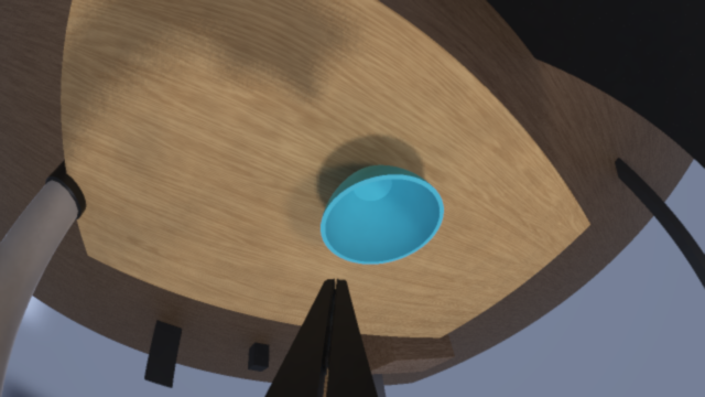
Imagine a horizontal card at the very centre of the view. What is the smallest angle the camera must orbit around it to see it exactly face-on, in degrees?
41
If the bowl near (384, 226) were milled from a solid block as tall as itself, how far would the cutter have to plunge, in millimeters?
67
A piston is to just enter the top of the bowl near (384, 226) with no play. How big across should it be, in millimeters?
117
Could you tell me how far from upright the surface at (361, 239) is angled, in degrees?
26
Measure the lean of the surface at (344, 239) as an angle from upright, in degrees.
22
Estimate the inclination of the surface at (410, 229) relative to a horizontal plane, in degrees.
66
